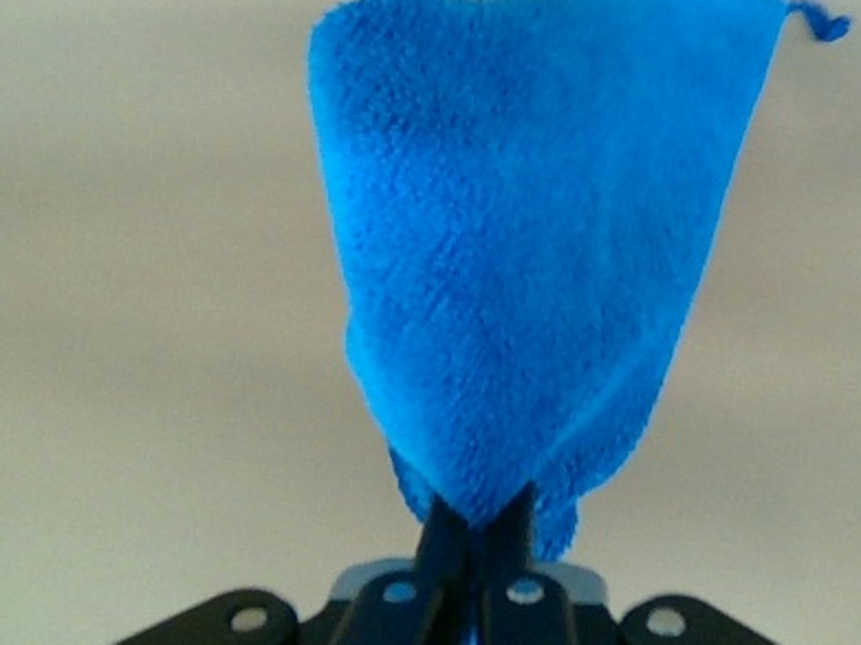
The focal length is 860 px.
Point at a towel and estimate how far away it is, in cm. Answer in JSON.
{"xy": [527, 148], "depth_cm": 13.4}
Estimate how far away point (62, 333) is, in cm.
49.8
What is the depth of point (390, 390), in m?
0.13
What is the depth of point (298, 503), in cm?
51.4
